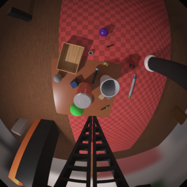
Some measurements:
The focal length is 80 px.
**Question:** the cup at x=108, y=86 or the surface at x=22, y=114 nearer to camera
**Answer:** cup at x=108, y=86

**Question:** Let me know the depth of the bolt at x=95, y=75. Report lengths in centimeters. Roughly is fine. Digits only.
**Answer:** 34

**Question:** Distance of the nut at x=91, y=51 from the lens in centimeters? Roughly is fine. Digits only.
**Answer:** 30

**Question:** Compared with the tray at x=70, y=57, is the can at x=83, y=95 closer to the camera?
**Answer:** yes

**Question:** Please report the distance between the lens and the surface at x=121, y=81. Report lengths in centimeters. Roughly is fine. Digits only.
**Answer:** 37

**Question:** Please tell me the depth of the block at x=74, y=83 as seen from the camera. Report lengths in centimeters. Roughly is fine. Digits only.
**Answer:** 34

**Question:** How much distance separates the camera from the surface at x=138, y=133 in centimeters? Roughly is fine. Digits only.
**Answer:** 61

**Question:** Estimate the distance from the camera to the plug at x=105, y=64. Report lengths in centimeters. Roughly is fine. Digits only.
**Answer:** 32

